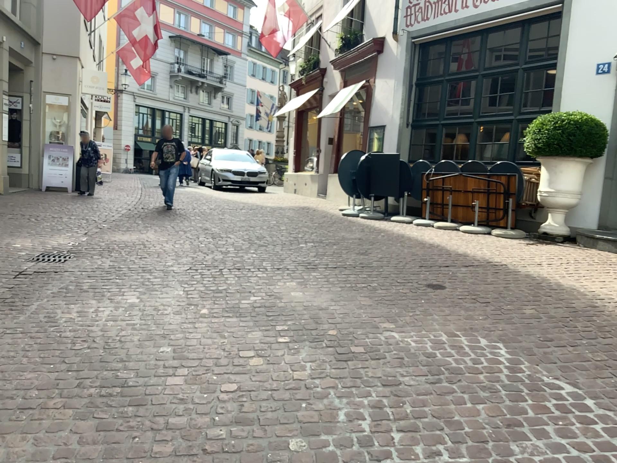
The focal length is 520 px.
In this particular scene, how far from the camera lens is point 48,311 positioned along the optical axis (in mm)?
3766

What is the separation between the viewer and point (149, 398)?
8.48ft

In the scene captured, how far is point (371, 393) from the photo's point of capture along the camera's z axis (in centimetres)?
265

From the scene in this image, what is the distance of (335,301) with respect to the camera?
163 inches

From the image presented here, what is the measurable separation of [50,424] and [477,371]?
2.19 meters

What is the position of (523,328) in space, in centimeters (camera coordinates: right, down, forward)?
(152, 67, 358)

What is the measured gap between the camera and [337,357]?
3.07 metres

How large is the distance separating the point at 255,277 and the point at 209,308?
3.13 feet

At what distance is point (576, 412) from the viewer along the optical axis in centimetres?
248

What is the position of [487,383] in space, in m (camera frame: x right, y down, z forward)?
(0.98, 0.81, 2.76)

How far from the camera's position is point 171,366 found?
292 centimetres

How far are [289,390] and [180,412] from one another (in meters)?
0.55

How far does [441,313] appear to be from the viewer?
388cm

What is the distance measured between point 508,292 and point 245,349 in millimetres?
2509

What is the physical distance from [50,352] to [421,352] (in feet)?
7.31

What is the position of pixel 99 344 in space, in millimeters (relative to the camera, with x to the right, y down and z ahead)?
(-1269, 701, 3201)

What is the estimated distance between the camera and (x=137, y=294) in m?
4.23
